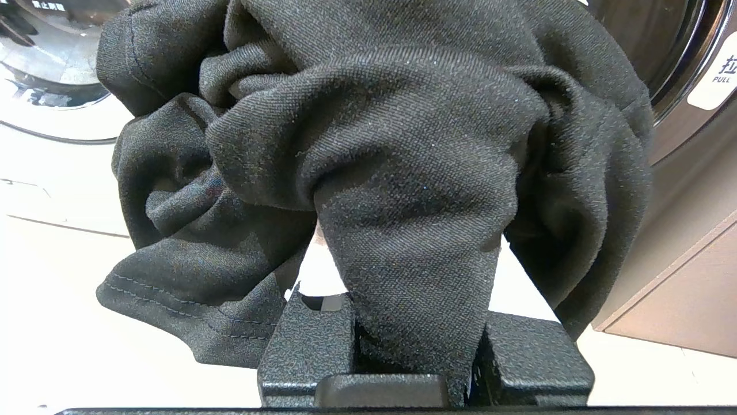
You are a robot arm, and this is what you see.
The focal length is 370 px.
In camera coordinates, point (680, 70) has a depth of 43 cm.
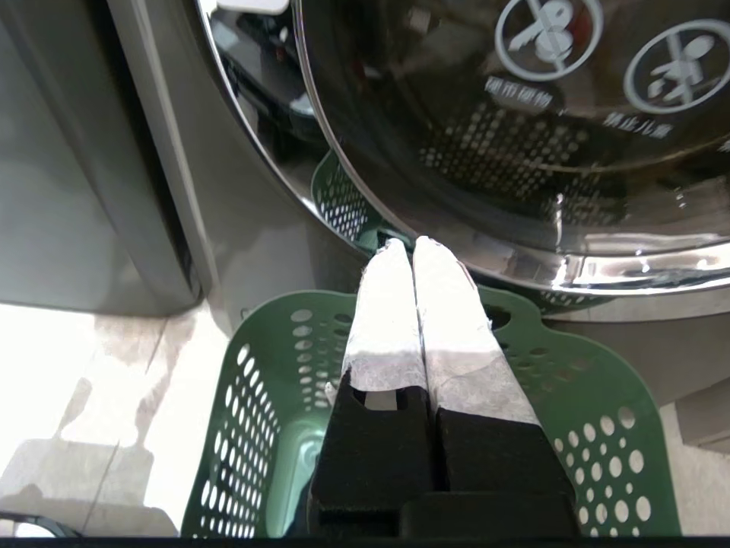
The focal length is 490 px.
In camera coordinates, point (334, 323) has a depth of 48 cm.
